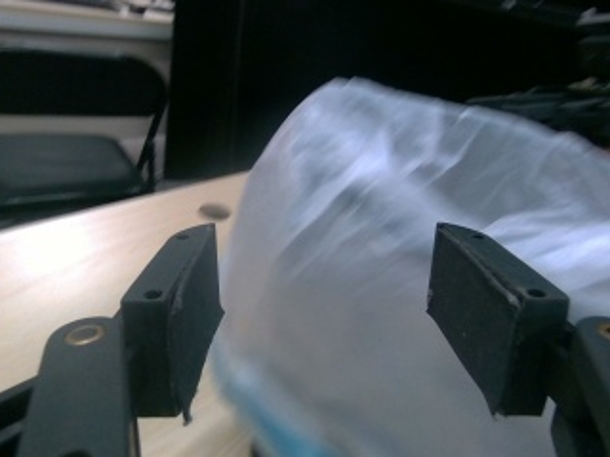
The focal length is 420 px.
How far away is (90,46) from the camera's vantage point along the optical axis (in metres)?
1.491

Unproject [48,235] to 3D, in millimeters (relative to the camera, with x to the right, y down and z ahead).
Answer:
(-314, 8, 490)

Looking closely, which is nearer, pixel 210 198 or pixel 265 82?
pixel 210 198

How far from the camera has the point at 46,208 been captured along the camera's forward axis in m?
1.005

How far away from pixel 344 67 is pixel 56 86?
0.951m

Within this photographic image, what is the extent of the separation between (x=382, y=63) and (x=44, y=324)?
4.360 feet

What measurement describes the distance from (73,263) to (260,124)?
4.397ft

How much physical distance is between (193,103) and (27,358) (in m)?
1.481

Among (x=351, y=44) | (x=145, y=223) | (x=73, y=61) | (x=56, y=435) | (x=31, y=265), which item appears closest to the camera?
(x=56, y=435)

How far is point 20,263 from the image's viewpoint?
17.27 inches

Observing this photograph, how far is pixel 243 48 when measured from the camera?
1.624 metres

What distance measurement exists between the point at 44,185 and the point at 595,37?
1.104 meters

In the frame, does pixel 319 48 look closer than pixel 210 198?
No

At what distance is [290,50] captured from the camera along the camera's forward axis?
60.81 inches

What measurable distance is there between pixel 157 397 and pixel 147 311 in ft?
0.058

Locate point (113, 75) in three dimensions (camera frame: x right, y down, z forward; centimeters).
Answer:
(-44.4, -35.6, 93.4)

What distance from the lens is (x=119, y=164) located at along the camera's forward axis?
46.75 inches

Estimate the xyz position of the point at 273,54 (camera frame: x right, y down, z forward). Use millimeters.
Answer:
(-122, -668, 1578)

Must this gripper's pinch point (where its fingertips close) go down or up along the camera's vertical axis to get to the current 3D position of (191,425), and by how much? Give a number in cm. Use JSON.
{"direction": "down", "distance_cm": 15.7}

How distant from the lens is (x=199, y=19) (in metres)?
1.488

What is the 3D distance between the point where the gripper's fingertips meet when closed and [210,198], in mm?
575

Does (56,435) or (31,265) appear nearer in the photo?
(56,435)

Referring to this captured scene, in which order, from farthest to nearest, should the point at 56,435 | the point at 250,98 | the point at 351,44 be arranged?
the point at 250,98
the point at 351,44
the point at 56,435

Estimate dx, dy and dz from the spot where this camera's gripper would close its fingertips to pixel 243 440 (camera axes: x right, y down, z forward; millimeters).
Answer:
(-56, 169, 226)

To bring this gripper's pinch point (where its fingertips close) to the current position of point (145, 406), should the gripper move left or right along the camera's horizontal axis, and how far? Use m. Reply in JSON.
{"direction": "left", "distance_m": 0.035}

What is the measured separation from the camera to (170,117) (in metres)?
1.655

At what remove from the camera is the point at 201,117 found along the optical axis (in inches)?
68.15
